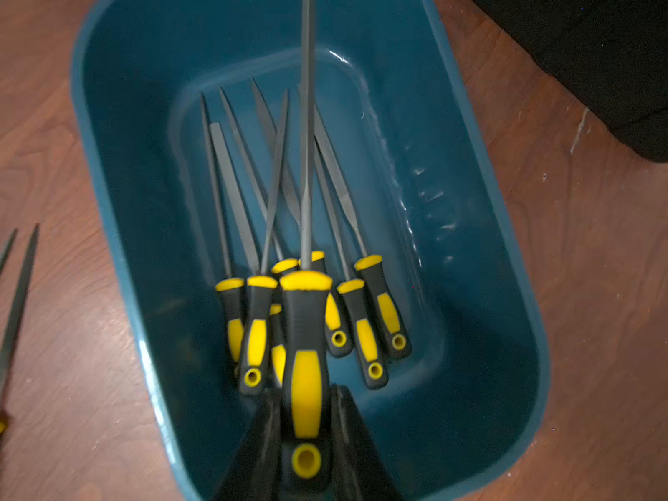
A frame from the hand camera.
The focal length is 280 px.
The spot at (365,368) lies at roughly 17.0 cm from the camera.
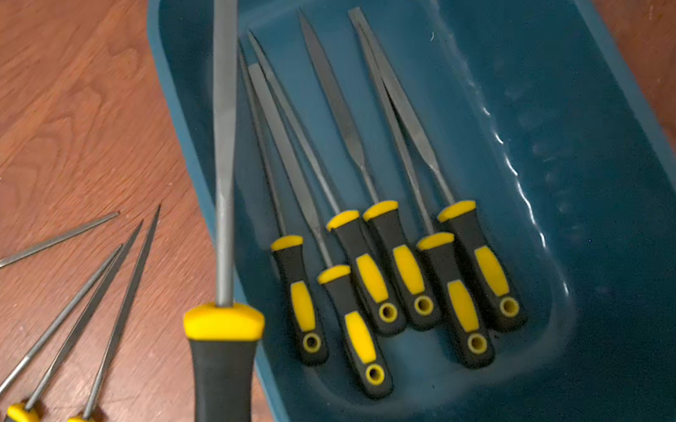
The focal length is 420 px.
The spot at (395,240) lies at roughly 22.2 cm from the camera.
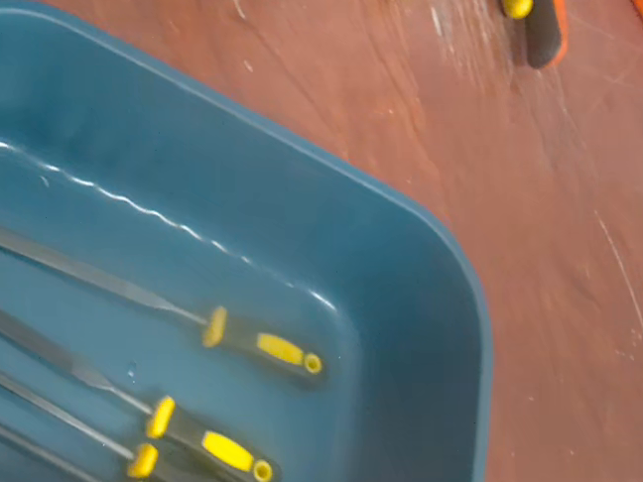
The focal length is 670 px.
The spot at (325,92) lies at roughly 38.9 cm from the camera.
